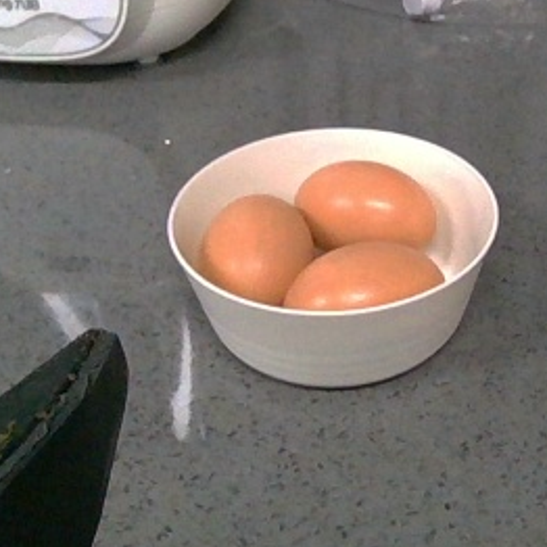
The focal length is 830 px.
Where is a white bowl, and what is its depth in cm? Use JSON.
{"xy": [297, 345], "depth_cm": 26.7}
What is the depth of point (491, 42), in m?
0.559
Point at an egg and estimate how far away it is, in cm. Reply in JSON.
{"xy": [255, 241], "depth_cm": 29.7}
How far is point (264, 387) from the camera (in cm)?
29.0
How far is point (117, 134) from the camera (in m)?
0.451
